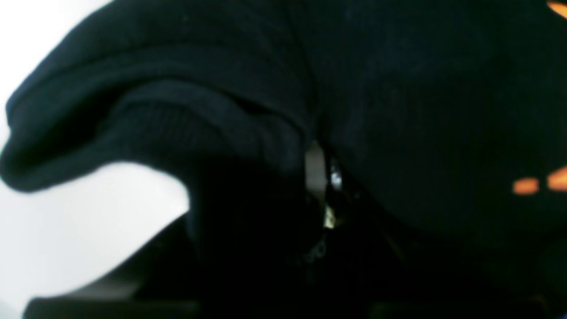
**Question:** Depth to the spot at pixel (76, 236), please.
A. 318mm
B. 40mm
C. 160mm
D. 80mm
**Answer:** C

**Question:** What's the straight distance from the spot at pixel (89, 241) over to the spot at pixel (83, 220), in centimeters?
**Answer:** 1.8cm

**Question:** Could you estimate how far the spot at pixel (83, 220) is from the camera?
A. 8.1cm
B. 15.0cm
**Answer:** B

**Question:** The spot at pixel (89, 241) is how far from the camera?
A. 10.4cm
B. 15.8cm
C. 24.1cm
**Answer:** B

